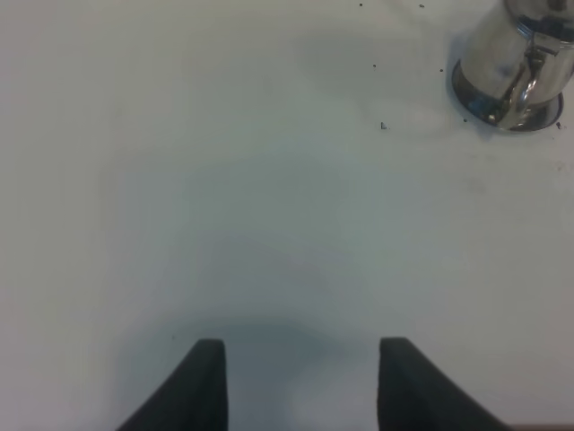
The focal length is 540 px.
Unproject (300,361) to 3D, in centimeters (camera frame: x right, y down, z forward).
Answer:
(0.9, 9.3, 34.1)

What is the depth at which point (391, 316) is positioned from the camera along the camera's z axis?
359 mm

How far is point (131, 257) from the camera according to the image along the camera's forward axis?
367 mm

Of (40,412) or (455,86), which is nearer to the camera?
(40,412)

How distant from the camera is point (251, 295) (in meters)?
0.359

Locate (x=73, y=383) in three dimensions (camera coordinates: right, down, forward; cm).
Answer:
(-12.6, 10.1, 32.7)

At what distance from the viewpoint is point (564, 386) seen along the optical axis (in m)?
0.344

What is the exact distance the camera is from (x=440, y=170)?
417mm

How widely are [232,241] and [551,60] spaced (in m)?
0.250

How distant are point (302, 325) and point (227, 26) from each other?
0.895 feet

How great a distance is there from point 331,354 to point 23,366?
18.6 centimetres

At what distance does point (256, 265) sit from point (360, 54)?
216mm

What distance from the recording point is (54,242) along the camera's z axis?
1.211 ft

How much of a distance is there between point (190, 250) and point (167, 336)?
0.195 feet

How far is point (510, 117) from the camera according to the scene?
1.399 feet

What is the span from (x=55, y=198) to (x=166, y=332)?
0.421ft

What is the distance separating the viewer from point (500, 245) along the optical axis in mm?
389

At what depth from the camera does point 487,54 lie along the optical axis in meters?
0.402

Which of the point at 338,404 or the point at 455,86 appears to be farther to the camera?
the point at 455,86

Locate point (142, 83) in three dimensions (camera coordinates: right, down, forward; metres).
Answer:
(-0.115, -0.103, 0.440)
